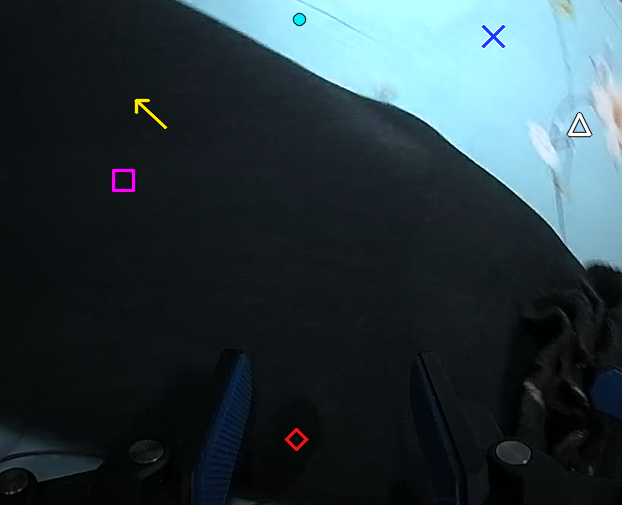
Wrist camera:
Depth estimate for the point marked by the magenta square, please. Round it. 12 cm.
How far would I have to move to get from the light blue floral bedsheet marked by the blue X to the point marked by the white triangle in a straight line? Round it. 9 cm.
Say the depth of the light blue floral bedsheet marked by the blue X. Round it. 24 cm.
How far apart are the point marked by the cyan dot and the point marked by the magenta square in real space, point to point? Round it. 11 cm.
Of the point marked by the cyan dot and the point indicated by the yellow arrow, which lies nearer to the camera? The point indicated by the yellow arrow.
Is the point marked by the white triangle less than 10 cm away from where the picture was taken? No.
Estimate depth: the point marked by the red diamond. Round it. 13 cm.
